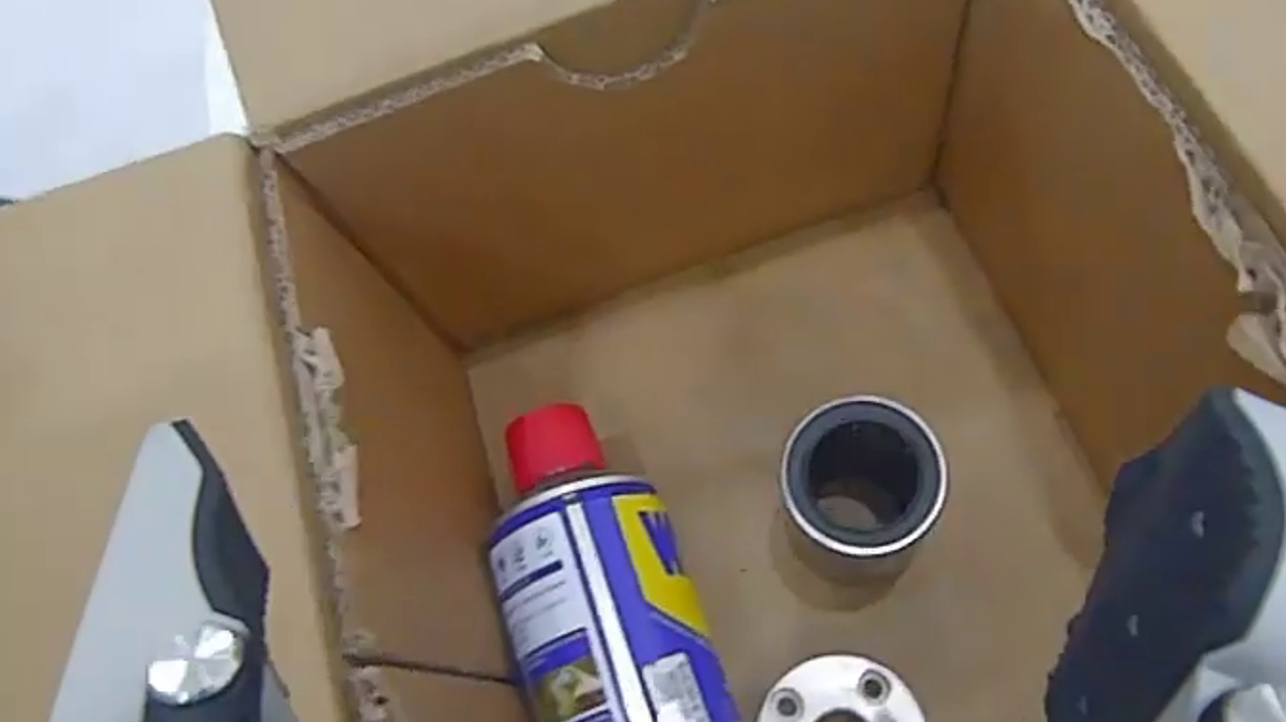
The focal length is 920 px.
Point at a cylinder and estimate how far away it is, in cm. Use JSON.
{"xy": [866, 468], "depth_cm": 32.2}
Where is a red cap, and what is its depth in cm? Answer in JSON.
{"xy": [553, 440], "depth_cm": 32.0}
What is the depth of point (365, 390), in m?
0.264
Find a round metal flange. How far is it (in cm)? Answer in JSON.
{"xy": [849, 692], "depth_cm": 30.0}
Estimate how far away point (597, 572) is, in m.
0.285
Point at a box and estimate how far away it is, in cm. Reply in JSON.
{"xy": [706, 98], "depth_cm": 29.6}
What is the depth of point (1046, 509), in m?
0.334
